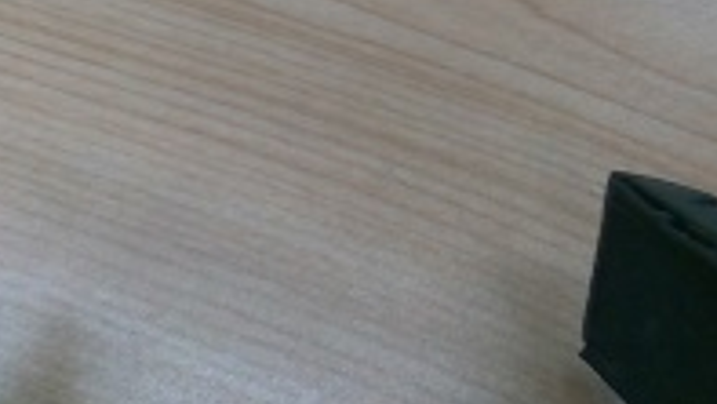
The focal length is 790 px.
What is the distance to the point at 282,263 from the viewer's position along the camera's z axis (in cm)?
11.7

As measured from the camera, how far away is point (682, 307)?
0.272 feet

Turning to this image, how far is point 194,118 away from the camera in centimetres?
12.5

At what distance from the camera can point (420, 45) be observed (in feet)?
0.445

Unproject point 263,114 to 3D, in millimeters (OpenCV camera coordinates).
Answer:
(-16, -14, 127)

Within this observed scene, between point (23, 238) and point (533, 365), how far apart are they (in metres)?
0.075

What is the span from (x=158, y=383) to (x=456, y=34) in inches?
2.97

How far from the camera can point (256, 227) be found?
118mm

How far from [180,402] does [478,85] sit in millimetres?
69

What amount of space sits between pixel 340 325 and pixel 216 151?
3.3 cm

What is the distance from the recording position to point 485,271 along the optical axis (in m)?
0.120

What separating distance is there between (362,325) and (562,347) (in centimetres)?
2.7

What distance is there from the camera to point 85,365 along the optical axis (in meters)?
0.107

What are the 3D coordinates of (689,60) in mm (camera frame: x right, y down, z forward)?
(53, -24, 140)

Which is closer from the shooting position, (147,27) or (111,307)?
(111,307)

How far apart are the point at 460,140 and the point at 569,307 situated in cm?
3.0

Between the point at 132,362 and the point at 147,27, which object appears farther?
the point at 147,27

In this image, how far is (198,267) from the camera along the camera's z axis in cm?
11.5

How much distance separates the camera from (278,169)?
0.123 meters

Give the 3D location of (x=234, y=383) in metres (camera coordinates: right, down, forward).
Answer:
(-0.017, 0.025, 0.109)
